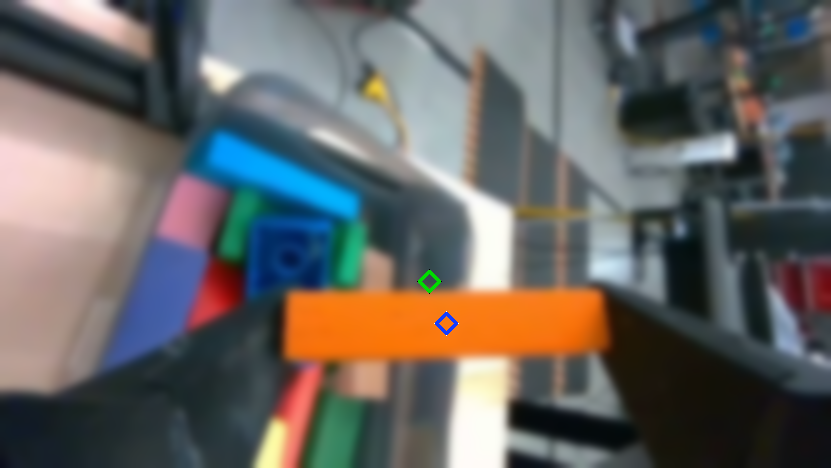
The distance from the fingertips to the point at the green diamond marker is 174 mm.
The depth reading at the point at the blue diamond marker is 89 mm.
